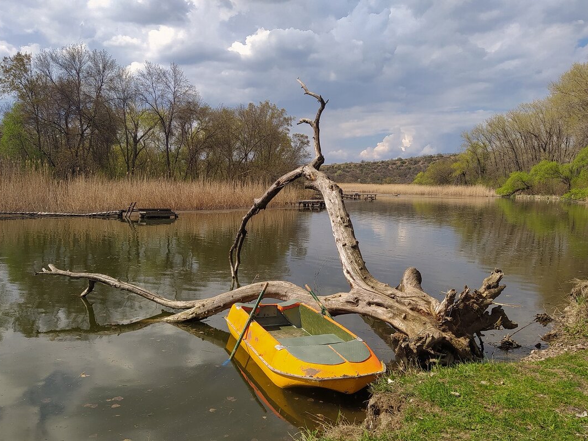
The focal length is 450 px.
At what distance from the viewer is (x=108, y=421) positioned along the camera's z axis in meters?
4.54

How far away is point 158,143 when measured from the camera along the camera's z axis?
41.9 metres

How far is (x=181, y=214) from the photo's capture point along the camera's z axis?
24.8 meters

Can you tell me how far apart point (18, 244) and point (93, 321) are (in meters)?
8.77

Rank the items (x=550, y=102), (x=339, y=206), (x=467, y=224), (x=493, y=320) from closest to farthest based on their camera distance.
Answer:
(x=493, y=320), (x=339, y=206), (x=467, y=224), (x=550, y=102)

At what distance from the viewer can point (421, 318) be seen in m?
5.70

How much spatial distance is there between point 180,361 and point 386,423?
3186 mm

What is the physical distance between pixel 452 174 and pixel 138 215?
56.2m

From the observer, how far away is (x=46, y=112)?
104ft

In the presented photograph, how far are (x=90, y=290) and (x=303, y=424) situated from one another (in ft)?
19.0

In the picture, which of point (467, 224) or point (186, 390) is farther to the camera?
point (467, 224)

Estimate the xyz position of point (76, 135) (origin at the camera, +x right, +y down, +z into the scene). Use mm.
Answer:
(-15812, -6194, 32302)

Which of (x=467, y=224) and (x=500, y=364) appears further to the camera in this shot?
(x=467, y=224)

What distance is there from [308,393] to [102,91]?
112 feet

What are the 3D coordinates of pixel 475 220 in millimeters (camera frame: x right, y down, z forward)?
(9926, 0, 24875)

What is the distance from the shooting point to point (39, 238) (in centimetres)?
1560

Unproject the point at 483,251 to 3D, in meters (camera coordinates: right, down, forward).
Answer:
(6.09, 1.01, 14.64)

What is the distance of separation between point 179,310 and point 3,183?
1693 centimetres

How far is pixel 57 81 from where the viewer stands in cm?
3175

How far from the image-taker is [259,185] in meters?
32.0

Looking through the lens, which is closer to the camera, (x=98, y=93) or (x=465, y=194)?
(x=98, y=93)

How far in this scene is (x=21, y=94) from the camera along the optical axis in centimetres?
3136

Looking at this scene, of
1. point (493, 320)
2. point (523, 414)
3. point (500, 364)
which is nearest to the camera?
point (523, 414)
